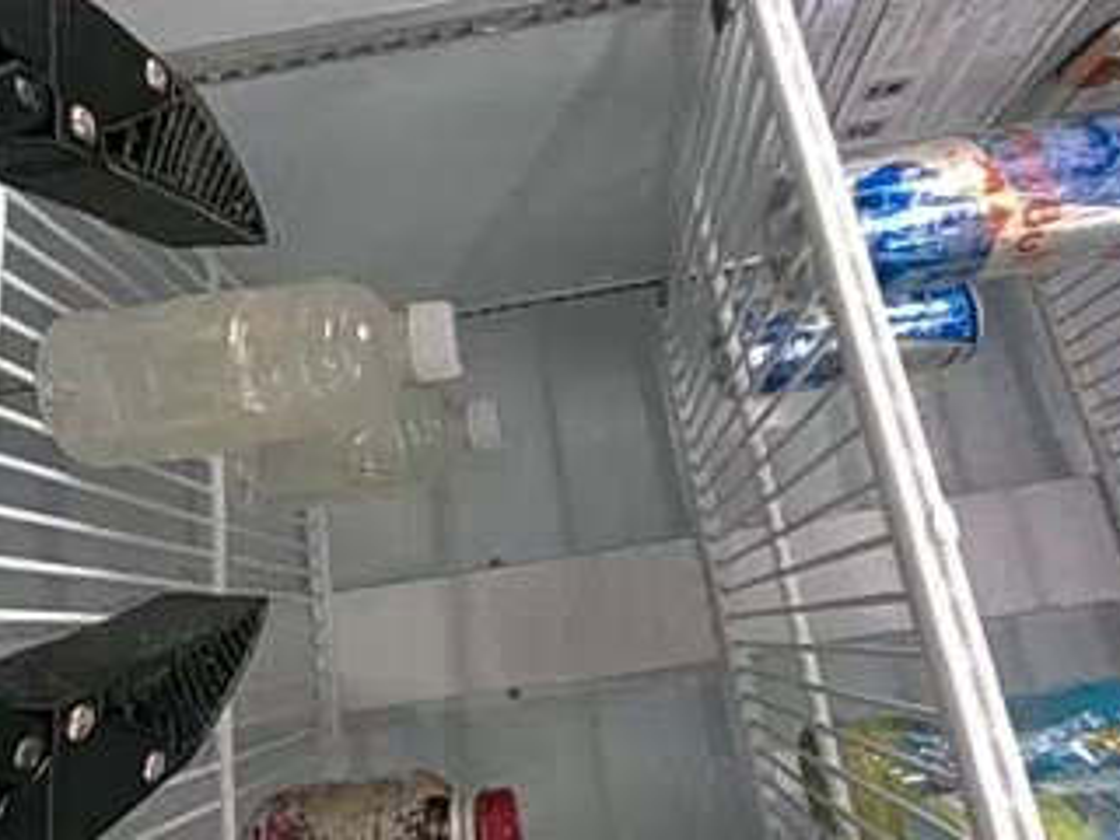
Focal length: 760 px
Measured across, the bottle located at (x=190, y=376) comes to 5.7 cm.
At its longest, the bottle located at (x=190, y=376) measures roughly 15.4 cm.
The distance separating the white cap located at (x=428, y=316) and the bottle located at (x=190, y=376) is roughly 8.8 cm.
